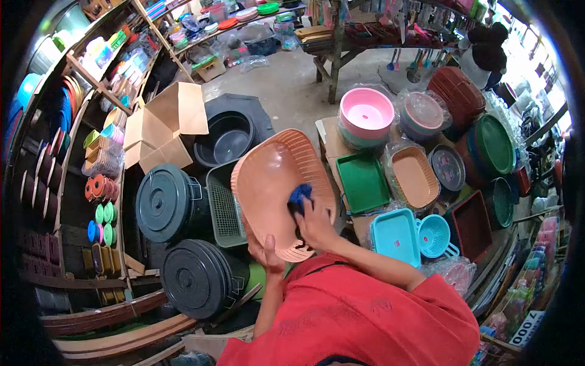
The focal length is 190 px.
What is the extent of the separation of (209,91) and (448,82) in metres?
2.781

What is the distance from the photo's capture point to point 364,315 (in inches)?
8.53

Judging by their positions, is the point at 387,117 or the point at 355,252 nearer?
the point at 355,252

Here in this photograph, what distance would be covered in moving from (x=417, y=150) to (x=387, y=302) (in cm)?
91.5

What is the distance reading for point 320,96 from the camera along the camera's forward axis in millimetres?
1969

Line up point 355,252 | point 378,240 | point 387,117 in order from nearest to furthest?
point 355,252 < point 378,240 < point 387,117

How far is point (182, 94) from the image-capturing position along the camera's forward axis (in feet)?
4.596

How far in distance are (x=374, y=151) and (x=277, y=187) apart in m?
0.764

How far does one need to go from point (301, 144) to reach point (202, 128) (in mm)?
1257

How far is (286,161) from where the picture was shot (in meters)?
0.516

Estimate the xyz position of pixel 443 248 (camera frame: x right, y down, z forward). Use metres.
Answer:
(0.802, 0.370, 0.692)

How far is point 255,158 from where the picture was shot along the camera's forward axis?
0.439 m

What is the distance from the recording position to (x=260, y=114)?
190.4cm

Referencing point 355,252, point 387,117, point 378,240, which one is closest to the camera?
point 355,252

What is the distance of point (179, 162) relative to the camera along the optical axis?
51.86 inches

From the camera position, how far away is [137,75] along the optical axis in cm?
170.8

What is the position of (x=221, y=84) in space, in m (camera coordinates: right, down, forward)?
(-0.997, -1.326, 2.308)

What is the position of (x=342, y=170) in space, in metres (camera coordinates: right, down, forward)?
(0.294, -0.044, 1.061)

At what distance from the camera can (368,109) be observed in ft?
3.263

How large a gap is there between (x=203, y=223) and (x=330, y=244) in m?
1.040

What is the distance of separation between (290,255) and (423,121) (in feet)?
3.237
